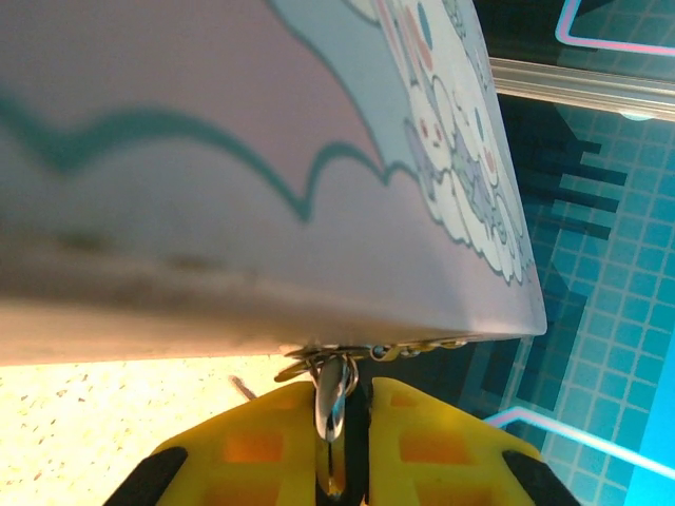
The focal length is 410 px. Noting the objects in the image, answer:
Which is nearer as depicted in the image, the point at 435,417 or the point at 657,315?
the point at 435,417

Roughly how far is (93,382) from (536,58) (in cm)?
71.1

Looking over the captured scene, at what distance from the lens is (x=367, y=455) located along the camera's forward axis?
6.1cm

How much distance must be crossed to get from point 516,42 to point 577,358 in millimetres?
476

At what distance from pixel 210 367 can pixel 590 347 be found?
55.8cm

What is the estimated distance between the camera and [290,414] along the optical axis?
0.073 meters

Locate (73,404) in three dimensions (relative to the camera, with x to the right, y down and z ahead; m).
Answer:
(-0.108, 0.062, 0.166)

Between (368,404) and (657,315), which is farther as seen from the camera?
(657,315)

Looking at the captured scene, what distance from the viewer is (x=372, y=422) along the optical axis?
0.071 metres

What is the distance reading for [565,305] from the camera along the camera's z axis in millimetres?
606

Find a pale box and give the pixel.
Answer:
[211,158]

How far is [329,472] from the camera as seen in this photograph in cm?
5.8

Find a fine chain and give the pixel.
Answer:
(417, 346)

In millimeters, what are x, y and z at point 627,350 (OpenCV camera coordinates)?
(409, 139, 574)

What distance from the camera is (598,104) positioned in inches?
24.55

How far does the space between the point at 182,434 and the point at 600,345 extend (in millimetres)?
664

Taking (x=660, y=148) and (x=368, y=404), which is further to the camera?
(x=660, y=148)

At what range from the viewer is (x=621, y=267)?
0.593m

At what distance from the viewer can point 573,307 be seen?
23.71 inches
